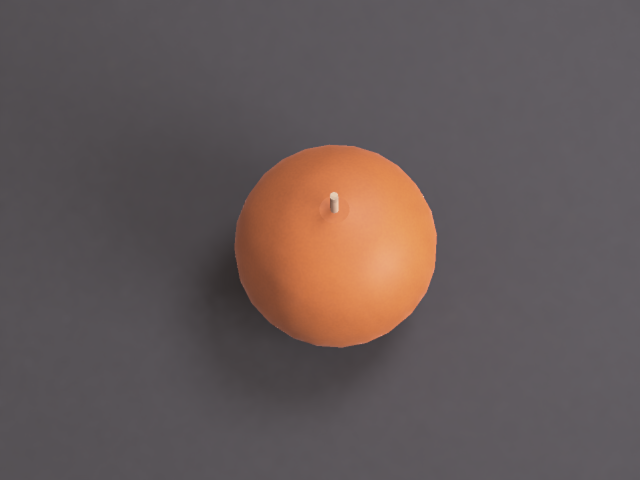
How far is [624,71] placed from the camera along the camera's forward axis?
2.545 ft

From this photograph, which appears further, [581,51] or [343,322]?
[581,51]

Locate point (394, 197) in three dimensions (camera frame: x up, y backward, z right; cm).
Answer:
(1.3, -70.2, 2.3)

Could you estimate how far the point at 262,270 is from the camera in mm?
701

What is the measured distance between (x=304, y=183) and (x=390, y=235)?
0.100 feet

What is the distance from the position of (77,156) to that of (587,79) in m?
0.172

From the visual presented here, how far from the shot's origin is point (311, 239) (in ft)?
2.275

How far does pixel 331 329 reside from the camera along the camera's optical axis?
70.4 centimetres

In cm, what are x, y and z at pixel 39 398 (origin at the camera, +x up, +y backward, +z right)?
(-5.0, -73.6, -8.9)

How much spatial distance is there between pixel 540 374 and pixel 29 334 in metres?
0.164

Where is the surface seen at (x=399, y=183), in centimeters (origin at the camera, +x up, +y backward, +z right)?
(1.7, -70.7, 2.4)

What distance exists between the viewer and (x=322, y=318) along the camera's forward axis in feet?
2.297

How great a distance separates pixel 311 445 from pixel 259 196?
0.268 feet

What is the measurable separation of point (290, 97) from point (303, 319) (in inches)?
4.00

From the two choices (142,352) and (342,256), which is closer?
(342,256)

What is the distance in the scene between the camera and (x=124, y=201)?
0.761m

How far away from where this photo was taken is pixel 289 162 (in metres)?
0.712

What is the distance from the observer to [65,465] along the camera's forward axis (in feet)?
2.386

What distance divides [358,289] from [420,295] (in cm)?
2.8

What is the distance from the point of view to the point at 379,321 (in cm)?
70.6
